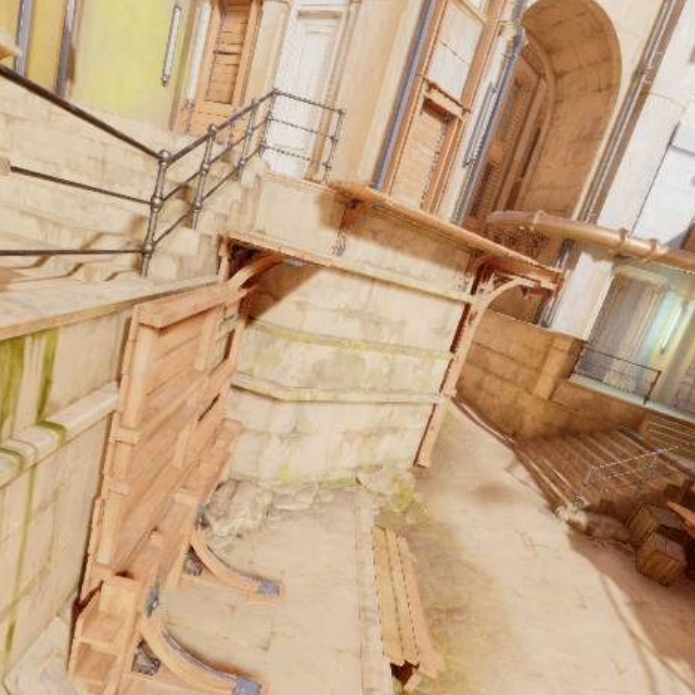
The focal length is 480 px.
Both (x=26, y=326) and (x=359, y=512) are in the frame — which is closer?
(x=26, y=326)

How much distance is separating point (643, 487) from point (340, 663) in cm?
816

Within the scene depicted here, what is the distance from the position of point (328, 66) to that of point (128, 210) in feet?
23.2

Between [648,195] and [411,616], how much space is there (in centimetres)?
1357

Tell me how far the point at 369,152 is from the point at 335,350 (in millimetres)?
4207

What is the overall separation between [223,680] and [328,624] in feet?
5.25

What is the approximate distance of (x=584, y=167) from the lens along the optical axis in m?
14.3

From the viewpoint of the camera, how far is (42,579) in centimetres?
309

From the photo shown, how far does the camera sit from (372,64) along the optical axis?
9387 mm

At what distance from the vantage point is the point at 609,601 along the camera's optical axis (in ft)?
26.2

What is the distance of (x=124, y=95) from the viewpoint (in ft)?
36.8

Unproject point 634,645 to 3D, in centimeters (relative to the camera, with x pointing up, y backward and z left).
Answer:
(-461, -722, -443)

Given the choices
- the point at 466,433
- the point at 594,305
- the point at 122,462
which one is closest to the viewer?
the point at 122,462

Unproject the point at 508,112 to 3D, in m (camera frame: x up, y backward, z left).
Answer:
(11.60, -24.64, -7.97)

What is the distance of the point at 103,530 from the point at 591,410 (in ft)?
41.6

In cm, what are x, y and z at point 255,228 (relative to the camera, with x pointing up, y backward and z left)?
(176, -723, 139)

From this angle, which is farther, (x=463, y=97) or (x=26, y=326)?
(x=463, y=97)

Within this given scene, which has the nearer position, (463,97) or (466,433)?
(463,97)

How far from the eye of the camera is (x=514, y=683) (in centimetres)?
621

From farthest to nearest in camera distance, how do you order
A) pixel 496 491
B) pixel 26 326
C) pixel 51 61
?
pixel 496 491 → pixel 51 61 → pixel 26 326

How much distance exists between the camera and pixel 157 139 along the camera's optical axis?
6724 millimetres

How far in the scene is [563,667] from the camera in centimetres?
665

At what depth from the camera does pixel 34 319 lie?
222cm
